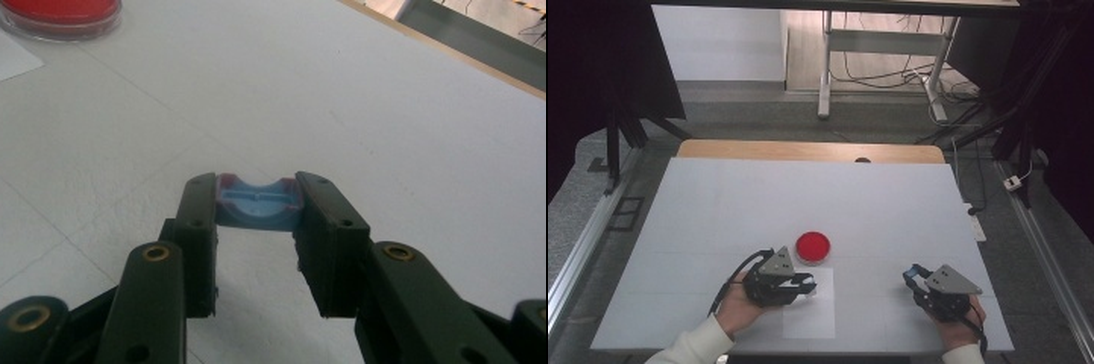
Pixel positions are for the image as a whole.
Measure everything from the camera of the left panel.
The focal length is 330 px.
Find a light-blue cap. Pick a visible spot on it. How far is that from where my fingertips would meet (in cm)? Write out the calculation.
Where the fingertips would meet: at (253, 207), depth ≈ 11.2 cm
Light-blue cap: at (258, 205), depth ≈ 8.3 cm
Ahead = object depth - fingertip depth = 8.3 - 11.2 = -2.9 cm
Right of the fingertips ≈ -0.1 cm
Down from the fingertips ≈ -0.2 cm
Total distance = sqrt(ahead^2 + right^2 + down^2) = sqrt((-2.9)^2 + (-0.1)^2 + (-0.2)^2) = 2.9 cm
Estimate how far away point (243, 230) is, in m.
0.151
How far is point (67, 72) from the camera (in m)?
0.195
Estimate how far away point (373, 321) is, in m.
0.063
